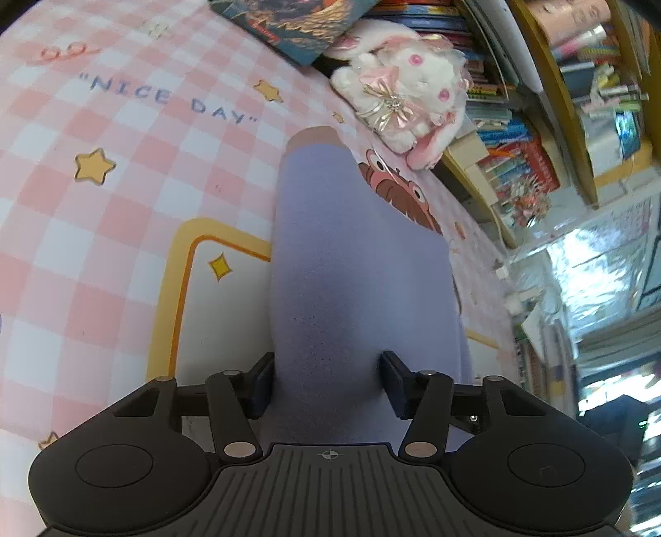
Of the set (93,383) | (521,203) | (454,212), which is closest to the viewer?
(93,383)

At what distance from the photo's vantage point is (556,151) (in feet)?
1.752

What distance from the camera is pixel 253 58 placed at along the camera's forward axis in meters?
0.271

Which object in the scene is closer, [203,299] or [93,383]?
[93,383]

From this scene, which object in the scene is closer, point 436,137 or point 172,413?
point 172,413

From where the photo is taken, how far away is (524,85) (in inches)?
18.04

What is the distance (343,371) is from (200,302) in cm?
8.0

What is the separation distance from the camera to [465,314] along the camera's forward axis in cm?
37.7

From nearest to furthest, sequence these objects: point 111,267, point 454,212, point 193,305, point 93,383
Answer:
point 93,383 < point 111,267 < point 193,305 < point 454,212

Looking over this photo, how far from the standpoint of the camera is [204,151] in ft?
0.602

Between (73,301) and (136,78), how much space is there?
0.573 feet

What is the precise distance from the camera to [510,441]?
0.056m

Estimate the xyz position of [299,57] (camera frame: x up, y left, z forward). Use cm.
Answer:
(27.9, 3.9, 30.3)

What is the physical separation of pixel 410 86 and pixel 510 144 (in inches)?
14.05

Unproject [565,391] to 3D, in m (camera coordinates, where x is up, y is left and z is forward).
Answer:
(-0.198, -0.437, 0.429)

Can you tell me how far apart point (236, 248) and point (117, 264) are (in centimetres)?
7.2

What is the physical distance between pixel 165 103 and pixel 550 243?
2.905 feet

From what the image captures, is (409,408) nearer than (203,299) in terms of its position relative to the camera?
Yes

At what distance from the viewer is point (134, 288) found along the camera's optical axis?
4.91 inches

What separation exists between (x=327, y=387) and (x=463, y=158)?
586mm

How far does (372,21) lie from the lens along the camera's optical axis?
0.306m

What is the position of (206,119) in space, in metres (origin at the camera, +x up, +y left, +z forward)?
(0.124, 0.093, 0.195)

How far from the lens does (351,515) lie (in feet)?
0.138
